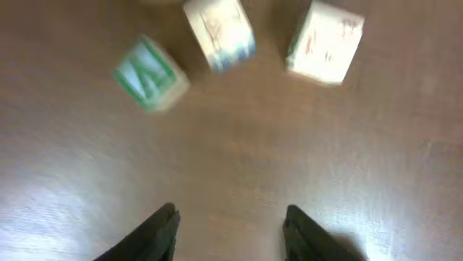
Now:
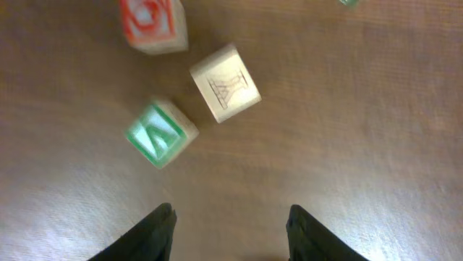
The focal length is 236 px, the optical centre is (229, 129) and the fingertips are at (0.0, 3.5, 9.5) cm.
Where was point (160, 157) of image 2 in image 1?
[149, 99]
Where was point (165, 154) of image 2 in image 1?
[154, 96]
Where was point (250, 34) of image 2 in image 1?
out of view
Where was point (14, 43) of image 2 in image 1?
out of view
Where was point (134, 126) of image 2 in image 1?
[122, 64]
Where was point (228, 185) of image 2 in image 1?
[219, 139]
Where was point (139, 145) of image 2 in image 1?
[128, 85]
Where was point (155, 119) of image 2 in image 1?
[144, 57]
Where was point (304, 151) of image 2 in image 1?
[298, 110]
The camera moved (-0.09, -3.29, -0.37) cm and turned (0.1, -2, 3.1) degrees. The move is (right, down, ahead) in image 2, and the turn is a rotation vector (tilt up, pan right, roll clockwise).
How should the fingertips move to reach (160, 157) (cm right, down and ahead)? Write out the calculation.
Match in image 1: (149, 99)
Lens distortion: small
Without the rotation = (149, 99) rotated by (-0.1, 2, -3.1) degrees = (157, 104)
Disparity in y = 104 - 157 = -53 px
Pixels from centre = 104 - 129 = -25 px
Depth = (focal length * move down - pixels from centre * move ahead) / disparity = (236 * (-3.29) - (-25) * (-0.37)) / (-53) = (-776.44 - 9.25) / (-53) = -785.69 / (-53) = 14.8 cm
Right of the camera = (x - centre x) * depth / focal length = (160 - 229) * 14.8 / 236 = -4.3 cm
Down from the camera = (y - centre y) * depth / focal length = (157 - 129) * 14.8 / 236 = 1.8 cm
Offset = (right, down, depth) - fingertips = (-4.3, 1.8, 14.8) - (0.0, 3.5, 9.5) = (-4.3, -1.7, 5.3) cm
Between the fingers? no
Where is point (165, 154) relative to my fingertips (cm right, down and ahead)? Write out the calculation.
Match in image 1: (154, 96)
Lens distortion: small
Without the rotation = (154, 96) rotated by (-0.1, 2, -3.1) degrees = (161, 101)
Disparity in y = 101 - 154 = -53 px
Pixels from centre = 101 - 129 = -28 px
Depth = (focal length * move down - pixels from centre * move ahead) / disparity = (236 * (-3.29) - (-28) * (-0.37)) / (-53) = (-776.44 - 10.36) / (-53) = -786.8 / (-53) = 14.8 cm
Right of the camera = (x - centre x) * depth / focal length = (165 - 229) * 14.8 / 236 = -4.0 cm
Down from the camera = (y - centre y) * depth / focal length = (154 - 129) * 14.8 / 236 = 1.6 cm
Offset = (right, down, depth) - fingertips = (-4.0, 1.6, 14.8) - (0.0, 3.5, 9.5) = (-4.0, -1.9, 5.3) cm
Between the fingers? no
